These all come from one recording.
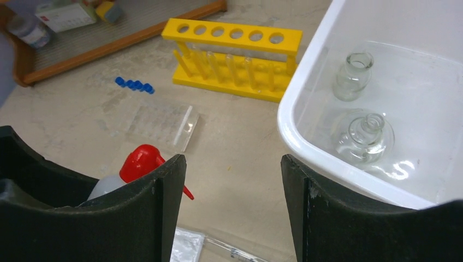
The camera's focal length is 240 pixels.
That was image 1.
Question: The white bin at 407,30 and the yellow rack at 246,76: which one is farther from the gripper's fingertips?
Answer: the white bin

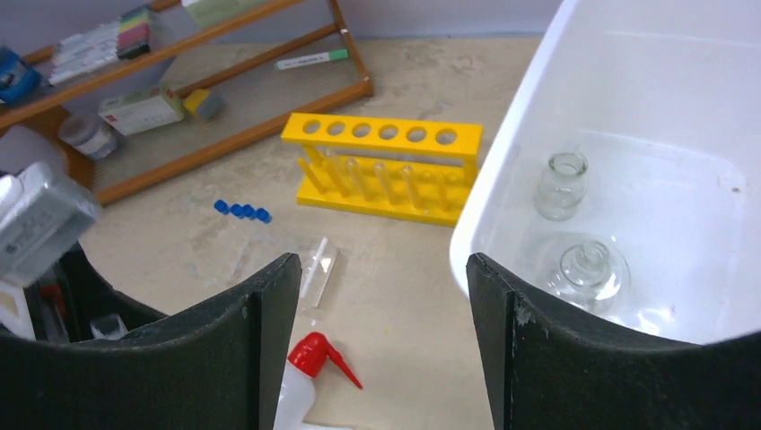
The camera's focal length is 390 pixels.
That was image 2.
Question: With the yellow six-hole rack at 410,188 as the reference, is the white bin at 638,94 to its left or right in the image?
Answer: right

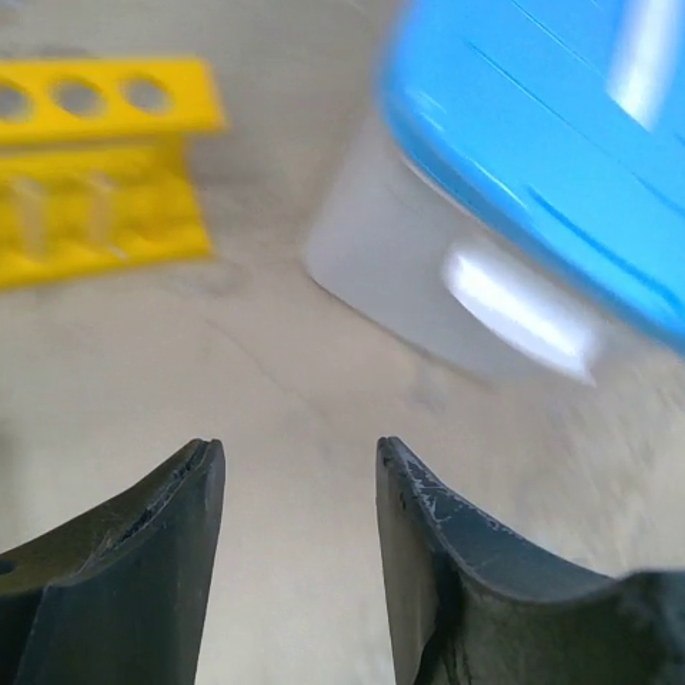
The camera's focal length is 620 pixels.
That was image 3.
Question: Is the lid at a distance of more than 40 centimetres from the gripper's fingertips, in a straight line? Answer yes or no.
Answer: no

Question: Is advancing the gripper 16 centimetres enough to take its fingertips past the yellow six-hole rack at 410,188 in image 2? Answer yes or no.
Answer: no

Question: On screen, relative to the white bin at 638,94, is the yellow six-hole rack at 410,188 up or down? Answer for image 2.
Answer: down

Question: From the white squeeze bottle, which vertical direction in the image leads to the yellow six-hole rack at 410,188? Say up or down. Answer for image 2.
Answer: up

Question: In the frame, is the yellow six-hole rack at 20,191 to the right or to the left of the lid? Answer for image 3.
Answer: left

